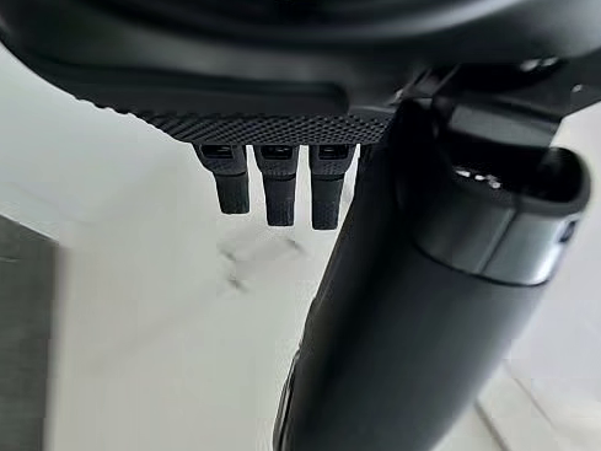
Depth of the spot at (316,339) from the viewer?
around 8 cm
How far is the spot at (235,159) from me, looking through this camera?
around 14 cm
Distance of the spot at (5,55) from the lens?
around 69 cm
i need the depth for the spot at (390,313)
around 7 cm
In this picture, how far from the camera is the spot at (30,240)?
around 93 cm
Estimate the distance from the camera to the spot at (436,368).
around 7 cm
